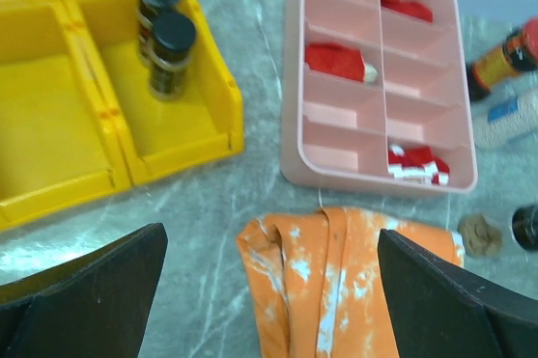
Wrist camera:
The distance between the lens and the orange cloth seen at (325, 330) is 389 millimeters.
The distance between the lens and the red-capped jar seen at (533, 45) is 482 millimeters.
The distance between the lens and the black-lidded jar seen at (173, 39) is 333 millimeters.
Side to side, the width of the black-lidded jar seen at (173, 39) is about 38 millimeters.
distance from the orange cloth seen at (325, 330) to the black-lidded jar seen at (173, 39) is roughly 317 millimeters
